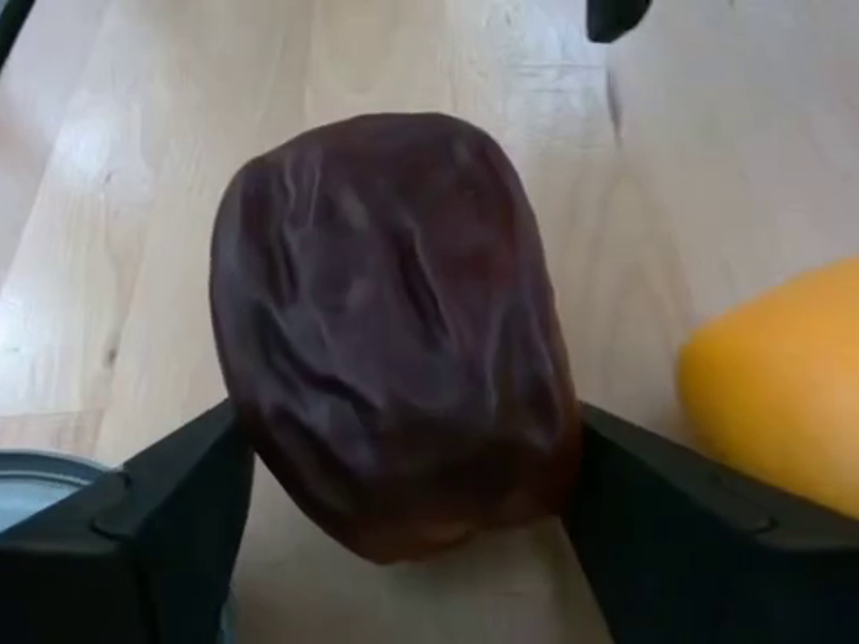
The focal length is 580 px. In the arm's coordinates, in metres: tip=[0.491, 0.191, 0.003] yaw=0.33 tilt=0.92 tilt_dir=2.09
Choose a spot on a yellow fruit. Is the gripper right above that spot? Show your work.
Yellow fruit: at (804, 365)
Going straight down, the gripper lands at: (406, 416)
Gap right in the image ≈ 0.055 m
Gap up in the image ≈ -0.008 m (measured parallel to the ground, though from here the point appears above the landing spot)
Image right, in the arm's axes = (cos(yaw), sin(yaw)) = (cos(0.33), sin(0.33)) = (0.946, 0.324)
Image up, in the arm's axes = (-sin(yaw), cos(yaw)) = (-0.324, 0.946)
Move = gap right * image right + gap up * image up = 0.055 * (0.946, 0.324) + (-0.008) * (-0.324, 0.946) = (0.055, 0.010) m
New position = tip + move = (0.491, 0.191) + (0.055, 0.010) = (0.546, 0.201) m
Distance to move = sqrt(0.055^2 + 0.010^2) = 0.056 m
Lined up (within 0.02 m)? 0.056 >= 0.02, so no
